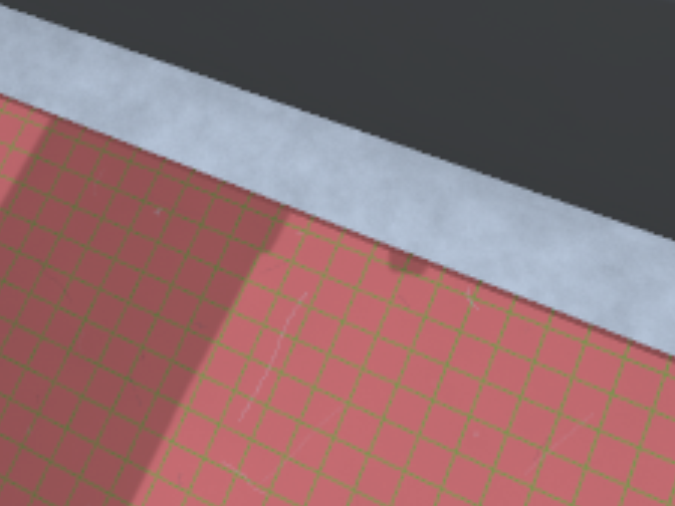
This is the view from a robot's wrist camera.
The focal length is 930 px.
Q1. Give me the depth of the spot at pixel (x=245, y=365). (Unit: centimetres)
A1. 22.6 centimetres.

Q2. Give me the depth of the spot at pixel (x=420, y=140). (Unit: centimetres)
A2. 113.6 centimetres.

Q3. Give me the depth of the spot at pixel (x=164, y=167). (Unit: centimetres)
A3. 24.1 centimetres.

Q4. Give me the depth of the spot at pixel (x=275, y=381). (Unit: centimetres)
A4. 22.5 centimetres.

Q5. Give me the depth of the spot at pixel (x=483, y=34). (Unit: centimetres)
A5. 83.3 centimetres.

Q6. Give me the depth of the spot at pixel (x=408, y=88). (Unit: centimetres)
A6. 100.7 centimetres.

